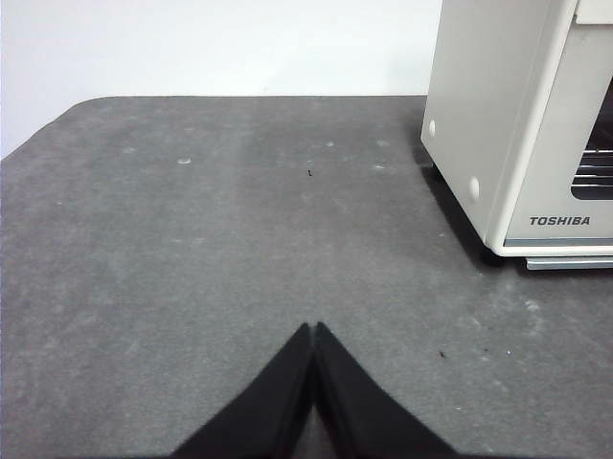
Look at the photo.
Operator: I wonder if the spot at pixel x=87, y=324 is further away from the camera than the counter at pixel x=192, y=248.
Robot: No.
